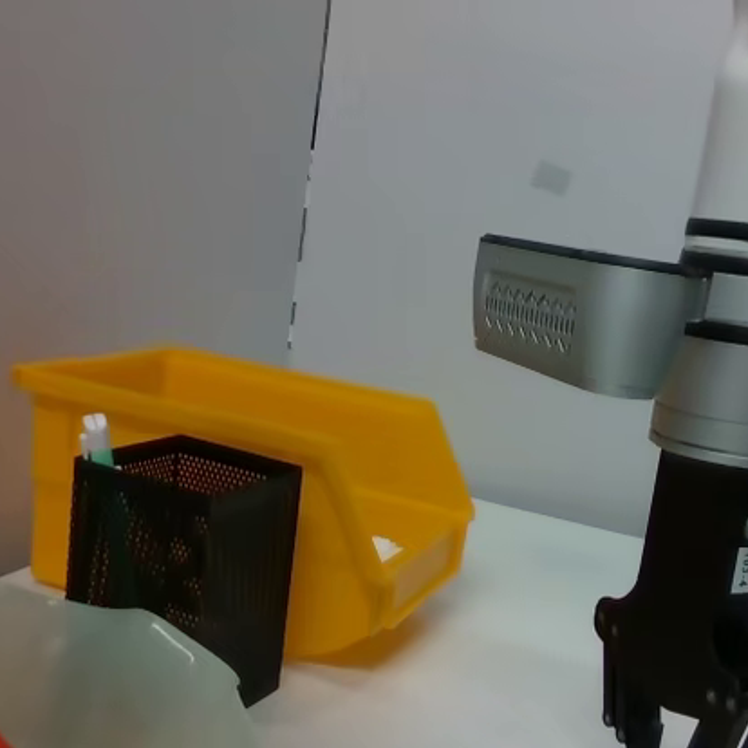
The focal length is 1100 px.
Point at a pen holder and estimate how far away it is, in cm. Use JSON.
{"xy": [181, 528], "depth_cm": 44.1}
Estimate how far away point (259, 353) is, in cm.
88.7
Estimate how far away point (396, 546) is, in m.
0.63
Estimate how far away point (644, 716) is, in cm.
42.4
